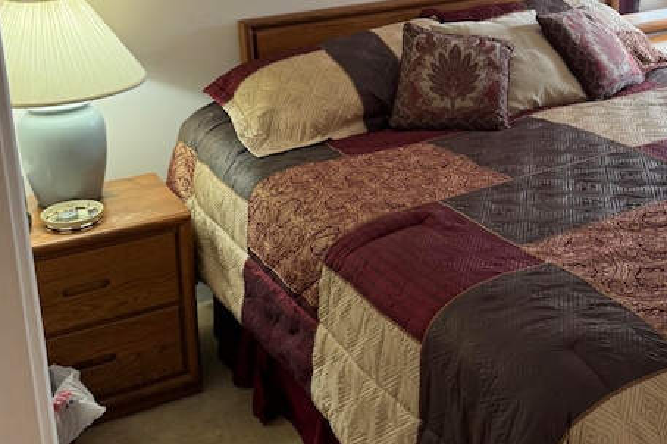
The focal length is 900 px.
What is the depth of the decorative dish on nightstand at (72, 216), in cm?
250.8
